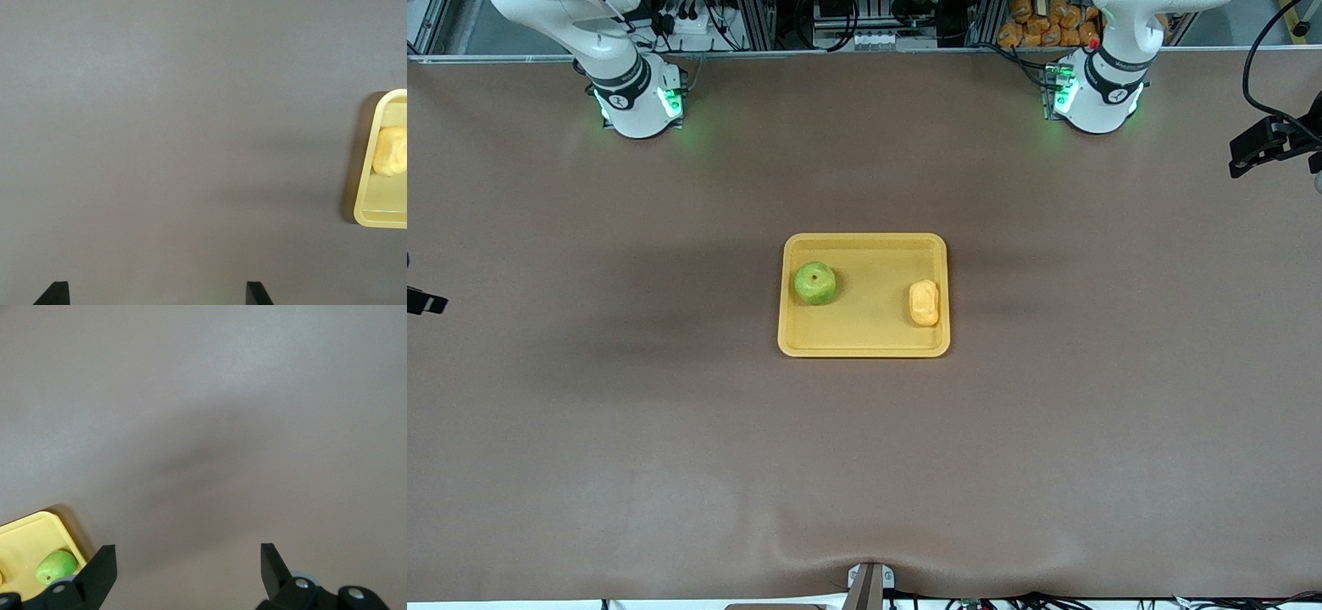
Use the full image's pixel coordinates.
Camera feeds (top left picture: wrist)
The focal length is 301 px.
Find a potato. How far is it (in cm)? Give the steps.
Location: (395, 150)
Endpoints: (388, 176), (400, 126)
Size in pixels = √((400 − 388)² + (176 − 126)²) = 51 px
Physical size ≈ 8.9 cm
Depth = focal length × physical size / size in pixels = 301 × 8.9 / 51 = 52.5 cm
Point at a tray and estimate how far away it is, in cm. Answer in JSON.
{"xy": [367, 217], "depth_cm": 59.8}
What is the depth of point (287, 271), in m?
0.65
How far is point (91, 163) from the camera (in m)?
0.62
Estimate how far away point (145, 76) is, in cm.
56.5
